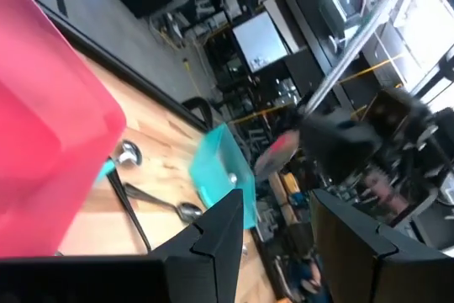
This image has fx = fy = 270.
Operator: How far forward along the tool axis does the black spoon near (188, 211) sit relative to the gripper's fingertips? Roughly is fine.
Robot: 29 cm
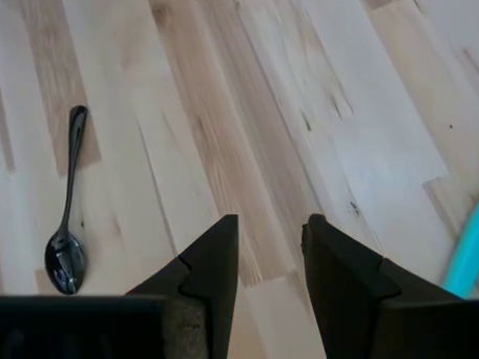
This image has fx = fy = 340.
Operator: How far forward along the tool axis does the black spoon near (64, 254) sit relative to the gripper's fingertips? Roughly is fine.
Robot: 15 cm
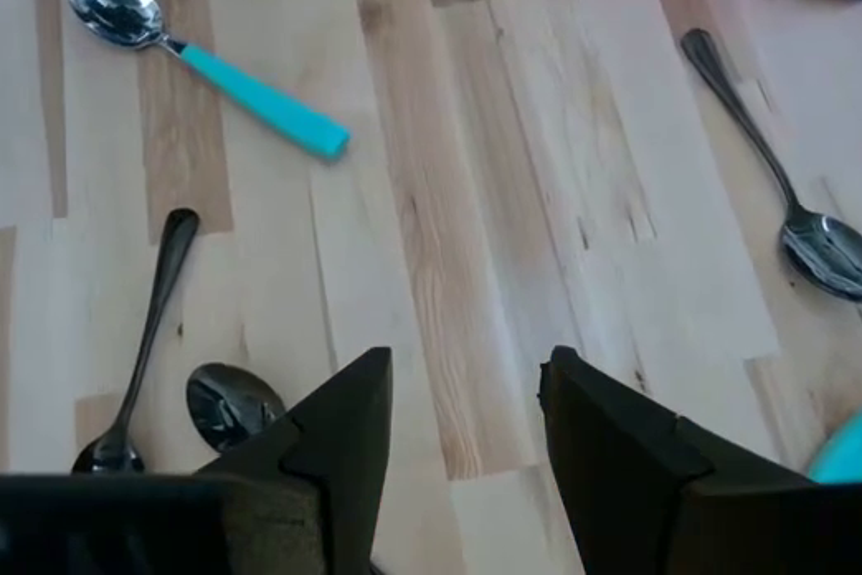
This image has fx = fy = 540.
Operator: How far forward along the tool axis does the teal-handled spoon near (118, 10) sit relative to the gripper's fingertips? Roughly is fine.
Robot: 24 cm
